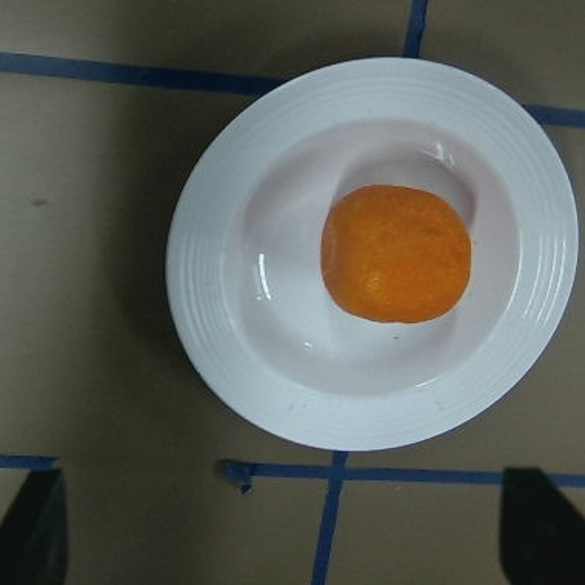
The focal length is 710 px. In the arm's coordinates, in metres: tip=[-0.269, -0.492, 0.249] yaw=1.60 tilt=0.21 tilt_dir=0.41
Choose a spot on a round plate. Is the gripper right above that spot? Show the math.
Round plate: pixel (331, 379)
Where the gripper would land: (210, 214)
Error right in the image ≈ 0.072 m
Error up in the image ≈ -0.108 m
Image right, in the arm's axes = (cos(yaw), sin(yaw)) = (cos(1.60), sin(1.60)) = (-0.029, 1.000)
Image up, in the arm's axes = (-sin(yaw), cos(yaw)) = (-1.000, -0.029)
Move = error right × image right + error up × image up = 0.072 × (-0.029, 1.000) + (-0.108) × (-1.000, -0.029) = (0.106, 0.075) m
New position = tip + move = (-0.269, -0.492) + (0.106, 0.075) = (-0.163, -0.417) m
Length of the move = √(0.106² + 0.075²) = 0.130 m
Lined up (within 0.02 m)? 0.130 ≥ 0.02, so no
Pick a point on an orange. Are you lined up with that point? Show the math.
Orange: pixel (396, 244)
Where the gripper would land: (210, 214)
Error right in the image ≈ 0.089 m
Error up in the image ≈ -0.008 m
Image right, in the arm's axes = (cos(yaw), sin(yaw)) = (cos(1.60), sin(1.60)) = (-0.029, 1.000)
Image up, in the arm's axes = (-sin(yaw), cos(yaw)) = (-1.000, -0.029)
Move = error right × image right + error up × image up = 0.089 × (-0.029, 1.000) + (-0.008) × (-1.000, -0.029) = (0.005, 0.089) m
New position = tip + move = (-0.269, -0.492) + (0.005, 0.089) = (-0.264, -0.403) m
Length of the move = √(0.005² + 0.089²) = 0.089 m
Lined up (within 0.02 m)? 0.089 ≥ 0.02, so no
